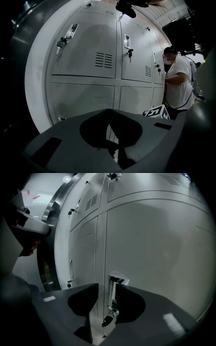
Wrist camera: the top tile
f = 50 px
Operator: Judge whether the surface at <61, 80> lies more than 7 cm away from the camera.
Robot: Yes.
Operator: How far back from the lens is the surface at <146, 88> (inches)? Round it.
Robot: 11 in.
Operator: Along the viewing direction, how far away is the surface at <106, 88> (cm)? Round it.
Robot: 20 cm.
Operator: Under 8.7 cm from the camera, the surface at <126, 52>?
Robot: No.
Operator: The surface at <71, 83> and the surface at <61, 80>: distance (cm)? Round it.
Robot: 4 cm.
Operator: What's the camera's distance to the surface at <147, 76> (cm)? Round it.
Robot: 27 cm.
